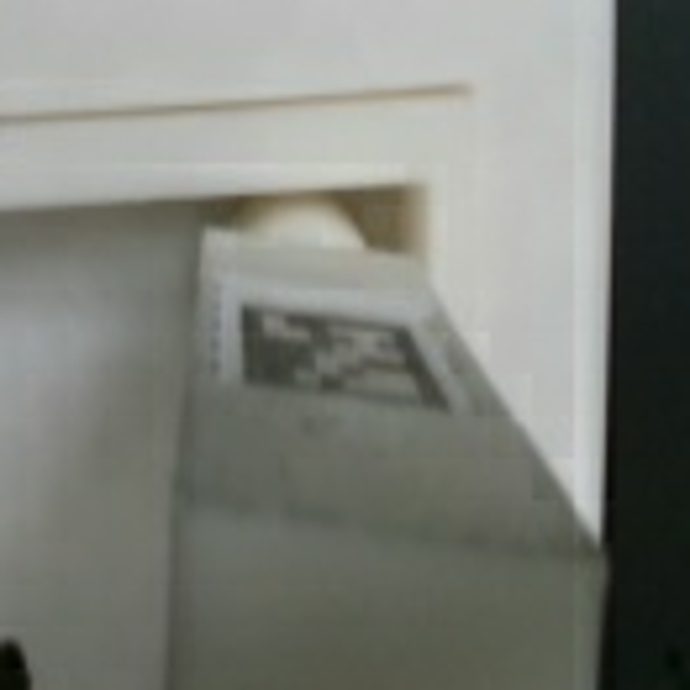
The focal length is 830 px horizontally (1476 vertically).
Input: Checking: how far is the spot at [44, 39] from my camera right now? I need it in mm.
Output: 111 millimetres
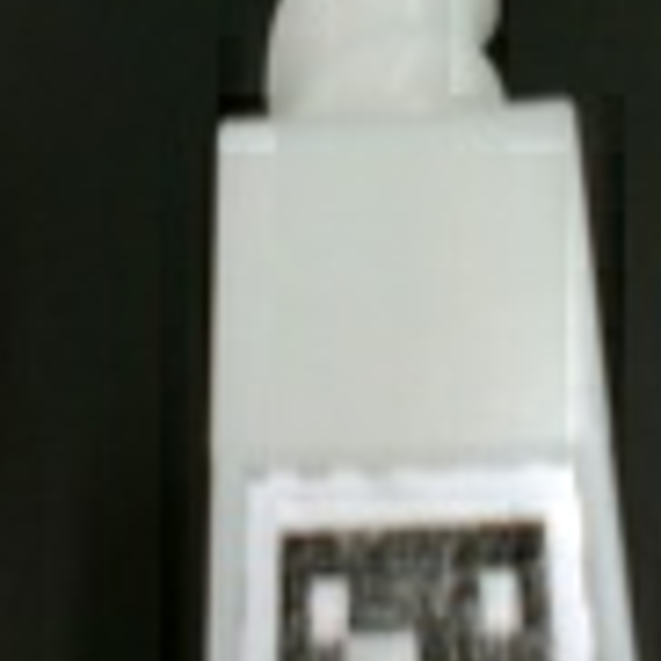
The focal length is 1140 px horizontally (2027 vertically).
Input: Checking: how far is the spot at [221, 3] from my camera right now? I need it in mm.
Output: 141 millimetres
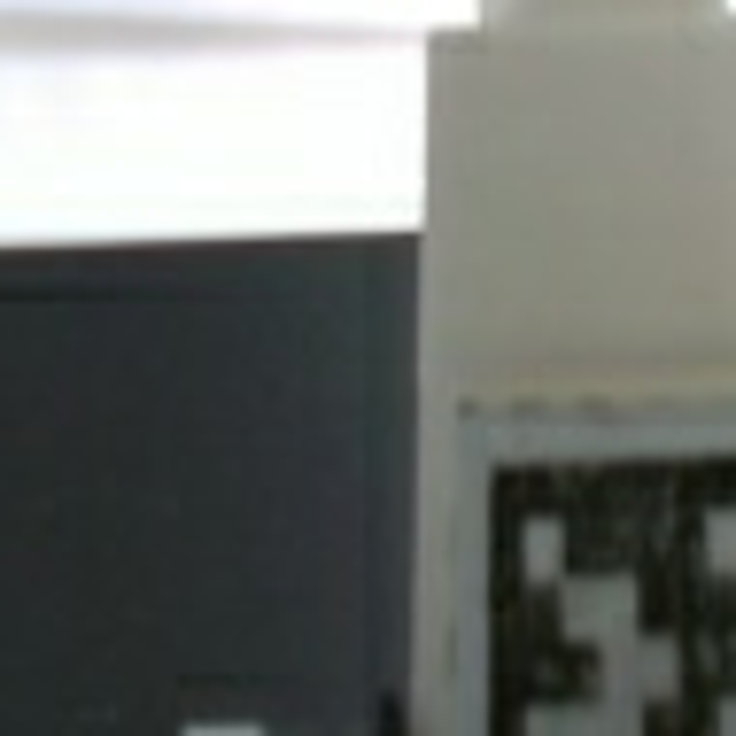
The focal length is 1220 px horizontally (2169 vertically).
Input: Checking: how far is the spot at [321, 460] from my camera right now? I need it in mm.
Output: 237 millimetres
